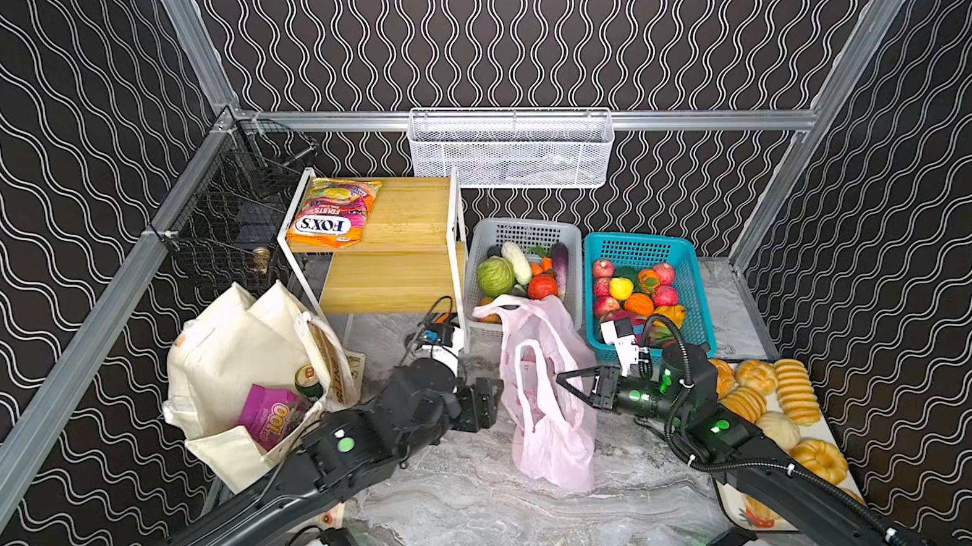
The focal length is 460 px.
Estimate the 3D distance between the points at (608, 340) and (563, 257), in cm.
47.1
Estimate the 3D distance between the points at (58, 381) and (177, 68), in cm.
56.6
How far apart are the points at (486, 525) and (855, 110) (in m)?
1.035
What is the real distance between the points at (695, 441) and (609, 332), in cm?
19.6
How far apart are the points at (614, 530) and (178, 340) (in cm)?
80.5
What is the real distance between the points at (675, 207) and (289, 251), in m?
0.891
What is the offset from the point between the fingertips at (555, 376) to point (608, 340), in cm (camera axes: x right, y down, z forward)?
7.9, -6.0, -2.5
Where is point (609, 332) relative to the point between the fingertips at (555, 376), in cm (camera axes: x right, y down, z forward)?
7.9, -7.2, -2.7
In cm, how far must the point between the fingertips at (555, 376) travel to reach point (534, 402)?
12.2
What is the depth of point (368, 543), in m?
0.800
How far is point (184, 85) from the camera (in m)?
0.824
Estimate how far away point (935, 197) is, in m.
0.687
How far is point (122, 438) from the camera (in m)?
0.676
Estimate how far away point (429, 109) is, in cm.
96.0
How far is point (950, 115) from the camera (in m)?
0.670
